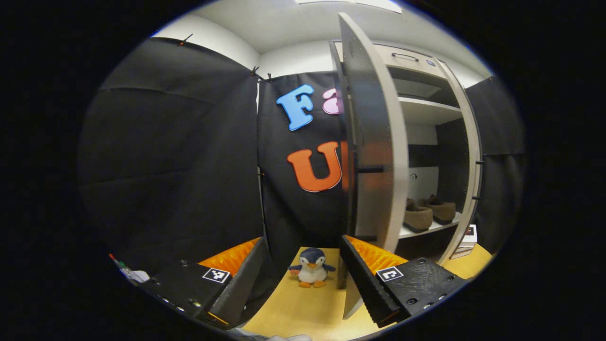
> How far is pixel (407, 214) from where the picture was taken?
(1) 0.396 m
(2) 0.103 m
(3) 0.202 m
(1) 0.396 m
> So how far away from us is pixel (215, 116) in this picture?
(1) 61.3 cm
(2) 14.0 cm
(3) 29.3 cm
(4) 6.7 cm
(1) 61.3 cm
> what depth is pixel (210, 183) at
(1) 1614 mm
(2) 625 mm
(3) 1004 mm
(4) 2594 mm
(2) 625 mm
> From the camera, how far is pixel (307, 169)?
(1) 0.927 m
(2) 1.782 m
(1) 0.927 m
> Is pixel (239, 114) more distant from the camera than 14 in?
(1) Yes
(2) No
(1) Yes
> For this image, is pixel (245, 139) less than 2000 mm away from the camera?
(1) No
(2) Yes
(2) Yes
